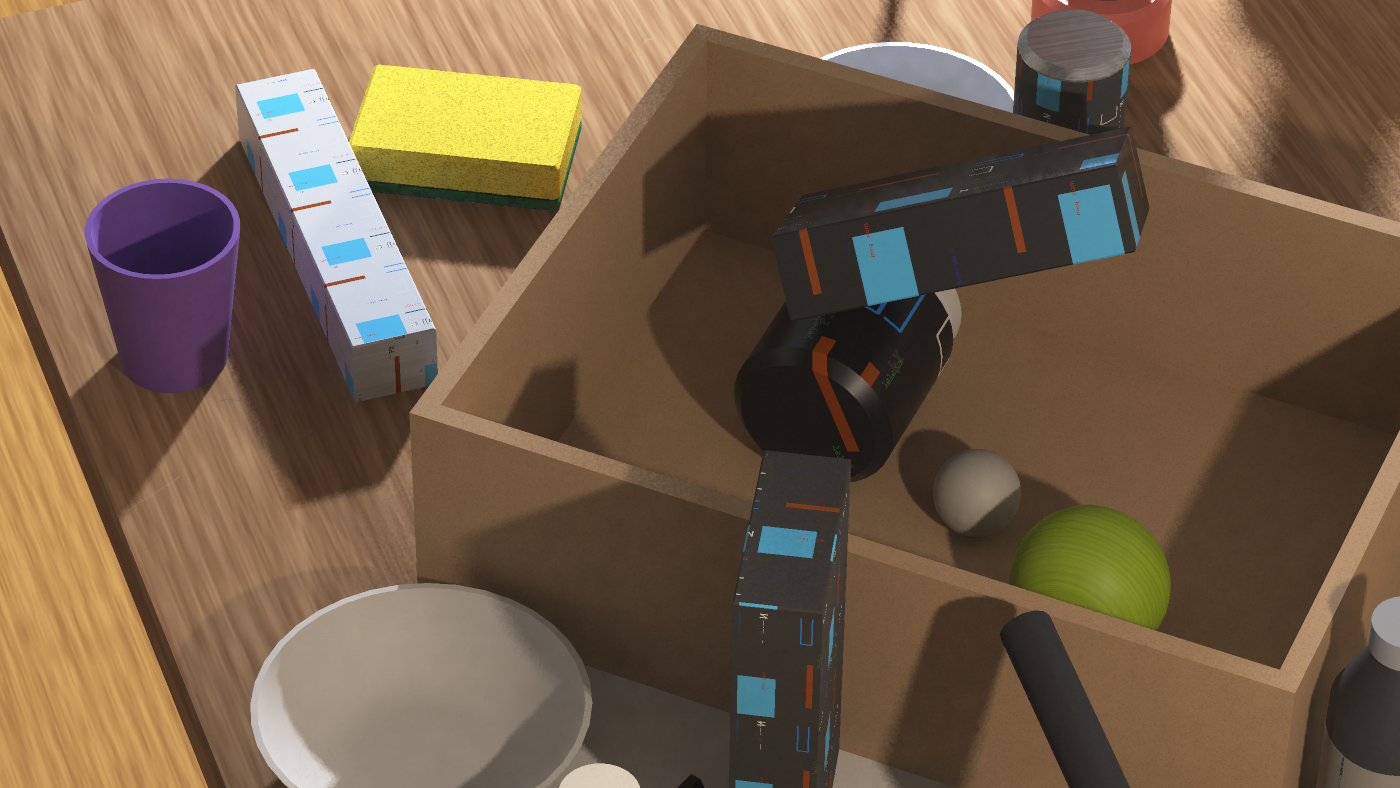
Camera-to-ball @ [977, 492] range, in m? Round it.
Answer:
~2.1m.
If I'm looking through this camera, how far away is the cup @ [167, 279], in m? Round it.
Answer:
~2.1m.
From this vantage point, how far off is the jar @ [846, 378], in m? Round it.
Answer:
~2.1m.
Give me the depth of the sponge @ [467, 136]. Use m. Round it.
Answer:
~2.3m.
